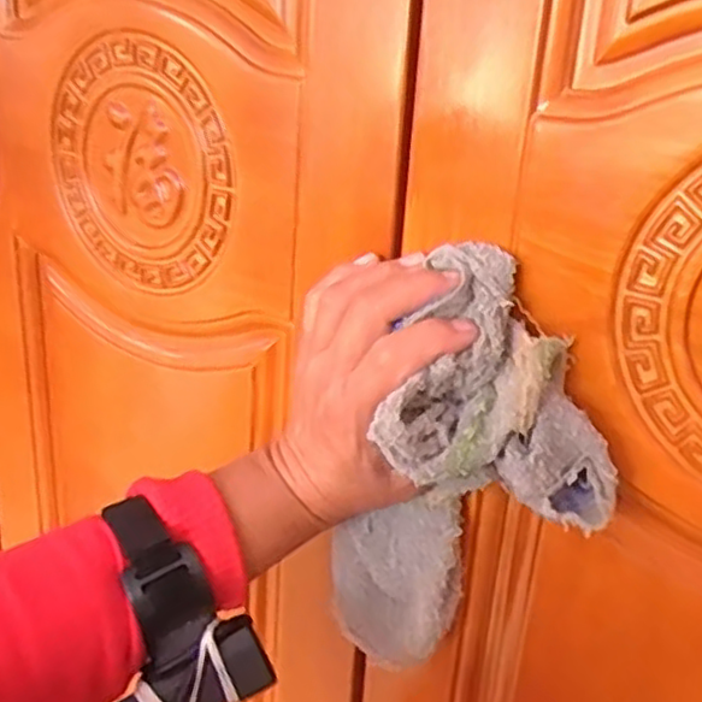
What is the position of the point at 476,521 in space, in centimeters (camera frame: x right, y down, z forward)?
(6.6, 9.0, 41.9)

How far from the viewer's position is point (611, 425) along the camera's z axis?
1.170 feet

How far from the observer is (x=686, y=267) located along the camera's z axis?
1.047ft

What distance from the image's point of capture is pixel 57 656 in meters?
0.339

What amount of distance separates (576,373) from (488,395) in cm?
4.3

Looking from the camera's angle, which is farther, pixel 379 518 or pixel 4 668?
pixel 379 518

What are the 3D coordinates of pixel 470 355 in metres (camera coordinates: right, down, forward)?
(0.052, 0.002, 0.347)

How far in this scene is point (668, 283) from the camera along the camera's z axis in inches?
12.78

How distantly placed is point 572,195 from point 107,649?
27.9 cm

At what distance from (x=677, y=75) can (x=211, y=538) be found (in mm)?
285

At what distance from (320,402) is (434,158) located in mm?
127

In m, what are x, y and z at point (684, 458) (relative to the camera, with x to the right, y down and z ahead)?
(0.144, 0.046, 0.341)

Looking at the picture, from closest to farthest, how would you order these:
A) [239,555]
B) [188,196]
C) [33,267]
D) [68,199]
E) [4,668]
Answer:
1. [4,668]
2. [239,555]
3. [188,196]
4. [68,199]
5. [33,267]

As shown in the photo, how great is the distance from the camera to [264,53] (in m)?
0.423

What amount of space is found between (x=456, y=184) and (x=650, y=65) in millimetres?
97

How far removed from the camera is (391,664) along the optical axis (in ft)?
1.456

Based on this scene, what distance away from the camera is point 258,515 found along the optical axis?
0.398m

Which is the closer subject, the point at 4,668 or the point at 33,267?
the point at 4,668

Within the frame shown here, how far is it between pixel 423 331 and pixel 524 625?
7.48 inches

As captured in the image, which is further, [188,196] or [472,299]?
[188,196]

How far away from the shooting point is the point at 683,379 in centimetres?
33.4

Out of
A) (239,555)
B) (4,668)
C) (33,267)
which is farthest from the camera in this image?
(33,267)

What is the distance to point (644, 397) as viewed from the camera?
0.345 meters
